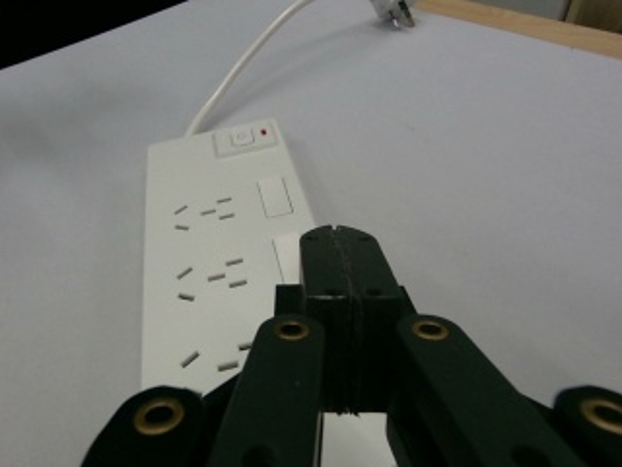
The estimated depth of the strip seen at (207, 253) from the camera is 20cm.
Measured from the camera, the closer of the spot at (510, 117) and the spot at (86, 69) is the spot at (510, 117).
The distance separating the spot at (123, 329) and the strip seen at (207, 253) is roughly 6cm.
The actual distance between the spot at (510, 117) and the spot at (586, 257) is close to 12cm.
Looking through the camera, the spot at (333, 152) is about 28cm away.
